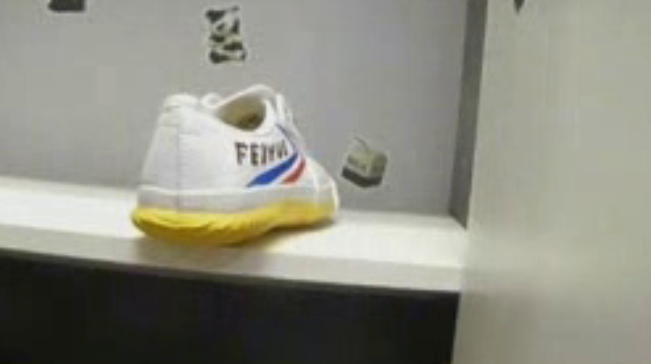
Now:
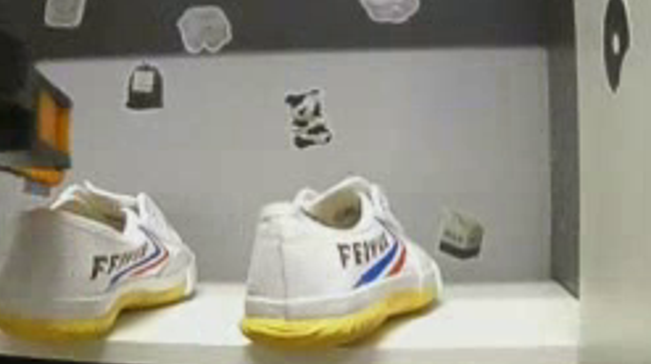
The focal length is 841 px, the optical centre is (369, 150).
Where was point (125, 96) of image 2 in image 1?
out of view
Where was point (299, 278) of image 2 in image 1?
[193, 170]
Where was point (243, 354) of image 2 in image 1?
[132, 247]
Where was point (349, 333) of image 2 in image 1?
[237, 232]
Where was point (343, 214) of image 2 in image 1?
[246, 119]
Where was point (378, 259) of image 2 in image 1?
[275, 164]
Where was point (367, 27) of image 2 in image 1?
out of view
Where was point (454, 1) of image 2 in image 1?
out of view
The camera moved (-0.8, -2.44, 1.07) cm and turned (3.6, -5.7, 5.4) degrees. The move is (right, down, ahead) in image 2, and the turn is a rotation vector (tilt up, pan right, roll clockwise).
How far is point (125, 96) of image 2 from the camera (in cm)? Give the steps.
Match in image 1: out of view, so can't triangulate
Estimated depth ≈ 70.4 cm
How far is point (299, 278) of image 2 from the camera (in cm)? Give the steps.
Match in image 1: (193, 170)
Lens distortion: too large to triangulate
Estimated depth ≈ 39.2 cm
